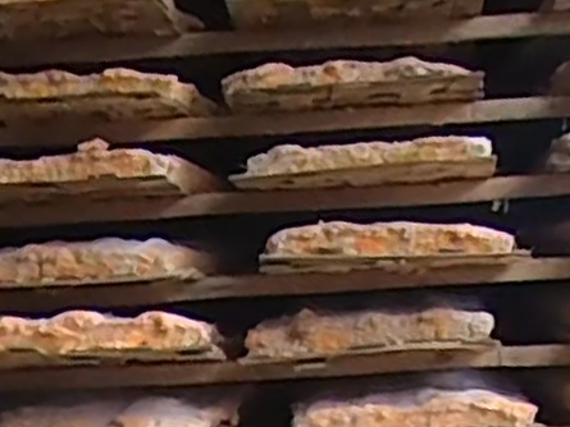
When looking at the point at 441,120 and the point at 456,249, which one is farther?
the point at 441,120

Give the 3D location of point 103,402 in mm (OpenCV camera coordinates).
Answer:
(-174, 181, 848)

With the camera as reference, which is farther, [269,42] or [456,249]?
[269,42]

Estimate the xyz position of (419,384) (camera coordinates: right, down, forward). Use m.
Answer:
(0.127, 0.162, 0.825)

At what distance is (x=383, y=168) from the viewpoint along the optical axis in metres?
0.778

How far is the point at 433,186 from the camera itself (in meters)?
0.814

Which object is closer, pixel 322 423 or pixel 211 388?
pixel 322 423

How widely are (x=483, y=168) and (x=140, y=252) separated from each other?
31.9 centimetres

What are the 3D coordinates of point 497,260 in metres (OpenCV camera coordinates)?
(0.193, 0.042, 0.790)

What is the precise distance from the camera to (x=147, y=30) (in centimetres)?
84.5

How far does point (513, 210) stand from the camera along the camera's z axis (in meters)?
0.829

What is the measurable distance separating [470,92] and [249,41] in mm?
227

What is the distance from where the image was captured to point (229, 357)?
2.613ft

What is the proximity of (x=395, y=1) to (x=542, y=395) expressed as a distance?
401 millimetres

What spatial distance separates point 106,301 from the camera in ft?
2.673

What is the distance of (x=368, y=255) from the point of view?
29.95 inches

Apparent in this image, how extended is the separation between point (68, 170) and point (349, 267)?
0.263 m

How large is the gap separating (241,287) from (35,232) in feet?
0.678

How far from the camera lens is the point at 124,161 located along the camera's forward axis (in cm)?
77.2

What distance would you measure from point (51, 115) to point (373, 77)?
0.971ft

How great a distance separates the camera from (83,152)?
78.7 centimetres
